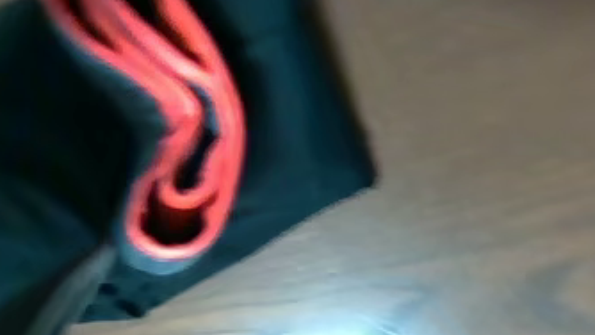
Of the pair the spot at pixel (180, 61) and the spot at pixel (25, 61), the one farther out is the spot at pixel (25, 61).
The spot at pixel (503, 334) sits 0.30 meters from the camera.
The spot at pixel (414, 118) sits 0.31 meters from the camera.
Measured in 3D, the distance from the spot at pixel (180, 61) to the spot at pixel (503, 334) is 0.22 meters.
